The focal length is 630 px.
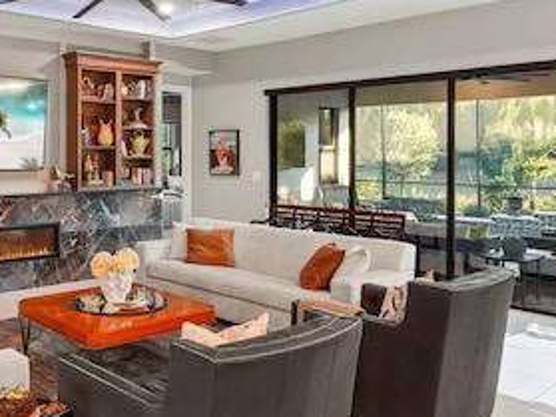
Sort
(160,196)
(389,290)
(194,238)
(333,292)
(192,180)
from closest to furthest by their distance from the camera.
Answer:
1. (389,290)
2. (333,292)
3. (194,238)
4. (160,196)
5. (192,180)

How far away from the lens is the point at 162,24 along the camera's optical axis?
7.80 m

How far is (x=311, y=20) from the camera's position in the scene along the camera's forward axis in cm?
717

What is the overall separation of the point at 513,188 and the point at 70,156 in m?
4.62

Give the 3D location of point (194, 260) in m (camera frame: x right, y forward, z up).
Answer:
(-0.83, 6.14, -0.50)

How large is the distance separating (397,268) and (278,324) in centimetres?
111

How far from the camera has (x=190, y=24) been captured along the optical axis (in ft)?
25.5

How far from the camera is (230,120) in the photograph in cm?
899

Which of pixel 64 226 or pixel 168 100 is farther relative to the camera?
pixel 168 100

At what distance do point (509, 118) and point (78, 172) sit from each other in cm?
449

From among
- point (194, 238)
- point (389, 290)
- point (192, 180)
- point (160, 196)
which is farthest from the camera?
point (192, 180)

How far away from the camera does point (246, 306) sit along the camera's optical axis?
5358 millimetres

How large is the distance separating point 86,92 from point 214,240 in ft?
8.11

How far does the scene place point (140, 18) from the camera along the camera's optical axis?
744 cm

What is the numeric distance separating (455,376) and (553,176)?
3747mm

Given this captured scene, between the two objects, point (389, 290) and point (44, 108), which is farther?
point (44, 108)

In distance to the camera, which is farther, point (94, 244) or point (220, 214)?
point (220, 214)

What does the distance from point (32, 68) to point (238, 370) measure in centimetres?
573

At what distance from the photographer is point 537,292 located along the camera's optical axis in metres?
6.91

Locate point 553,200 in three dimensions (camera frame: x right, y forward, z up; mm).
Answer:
(2479, 6663, 103)

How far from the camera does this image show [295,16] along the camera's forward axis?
697 cm

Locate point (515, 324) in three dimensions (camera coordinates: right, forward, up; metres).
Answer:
(2.00, 6.28, -1.00)

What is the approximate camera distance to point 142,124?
770 cm
